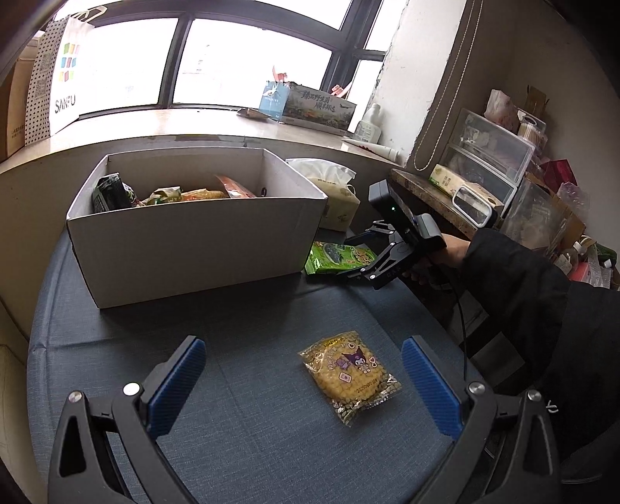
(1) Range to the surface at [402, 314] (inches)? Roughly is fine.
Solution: Approx. 13 in.
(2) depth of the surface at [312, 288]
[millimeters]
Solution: Approx. 329 mm.
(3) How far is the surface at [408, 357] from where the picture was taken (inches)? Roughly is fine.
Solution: Approx. 4 in.
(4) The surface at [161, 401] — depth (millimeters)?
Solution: Approx. 63 mm.
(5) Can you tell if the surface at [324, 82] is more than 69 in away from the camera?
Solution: No.
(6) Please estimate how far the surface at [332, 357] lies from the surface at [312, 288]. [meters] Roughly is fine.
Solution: Approx. 0.12 m.
